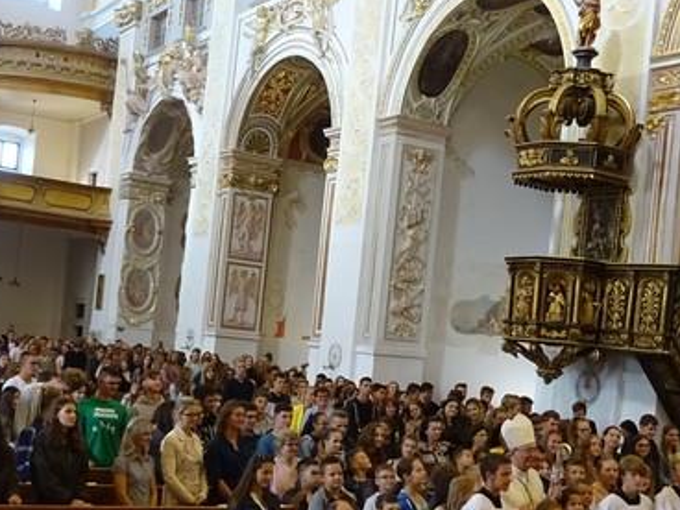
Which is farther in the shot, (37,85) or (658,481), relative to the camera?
(37,85)

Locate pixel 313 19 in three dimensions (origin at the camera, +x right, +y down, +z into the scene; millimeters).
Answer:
(-411, -3573, 16781)

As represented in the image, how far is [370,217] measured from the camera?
48.4 feet

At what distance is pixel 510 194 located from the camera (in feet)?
53.7

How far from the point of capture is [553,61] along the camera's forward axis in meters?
16.5

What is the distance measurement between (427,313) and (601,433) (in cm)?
453

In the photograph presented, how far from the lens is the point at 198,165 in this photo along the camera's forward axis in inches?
793

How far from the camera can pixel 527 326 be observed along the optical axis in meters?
10.7

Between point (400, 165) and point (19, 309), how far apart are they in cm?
1512

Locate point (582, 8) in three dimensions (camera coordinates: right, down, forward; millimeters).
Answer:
(2471, -2497, 11244)

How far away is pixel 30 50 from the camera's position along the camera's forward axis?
80.6 ft

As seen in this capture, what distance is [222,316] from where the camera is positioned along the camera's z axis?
19087 millimetres

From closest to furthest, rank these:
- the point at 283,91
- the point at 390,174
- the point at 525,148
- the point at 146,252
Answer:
the point at 525,148, the point at 390,174, the point at 283,91, the point at 146,252

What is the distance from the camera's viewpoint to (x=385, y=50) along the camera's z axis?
15.0 m

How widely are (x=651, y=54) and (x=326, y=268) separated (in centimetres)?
600

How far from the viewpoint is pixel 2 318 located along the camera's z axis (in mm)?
26513

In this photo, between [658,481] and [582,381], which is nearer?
[658,481]

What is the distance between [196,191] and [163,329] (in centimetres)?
445

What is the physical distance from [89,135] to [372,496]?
2199cm

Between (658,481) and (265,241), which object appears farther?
(265,241)

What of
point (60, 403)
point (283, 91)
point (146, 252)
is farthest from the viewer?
point (146, 252)

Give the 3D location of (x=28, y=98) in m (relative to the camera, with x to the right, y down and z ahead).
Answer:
(-7.44, -3.71, 26.09)

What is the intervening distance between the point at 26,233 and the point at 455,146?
14.7 meters
